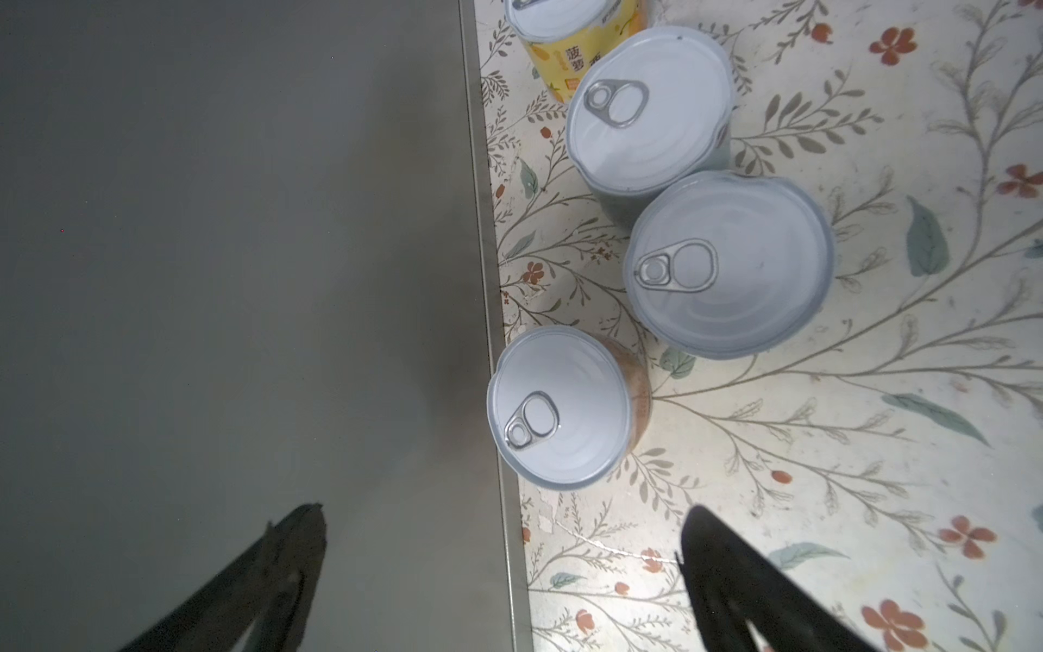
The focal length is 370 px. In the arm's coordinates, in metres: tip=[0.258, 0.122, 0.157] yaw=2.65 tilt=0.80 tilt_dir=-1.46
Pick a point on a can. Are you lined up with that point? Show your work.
Can: at (649, 110)
Spot straight below the gripper: (592, 462)
Gap right in the picture: about 0.036 m
Gap up in the picture: about 0.153 m
Picture right, in the arm's axes = (cos(yaw), sin(yaw)) = (cos(2.65), sin(2.65)) = (-0.882, 0.472)
Picture up, in the arm's axes = (-sin(yaw), cos(yaw)) = (-0.472, -0.882)
Move = gap right * picture right + gap up * picture up = 0.036 * (-0.882, 0.472) + 0.153 * (-0.472, -0.882) = (-0.104, -0.118) m
Target = tip + move = (0.258, 0.122) + (-0.104, -0.118) = (0.154, 0.004) m
Length of the move = sqrt((-0.104)^2 + (-0.118)^2) = 0.157 m
Lined up (within 0.02 m)? 0.157 >= 0.02, so no
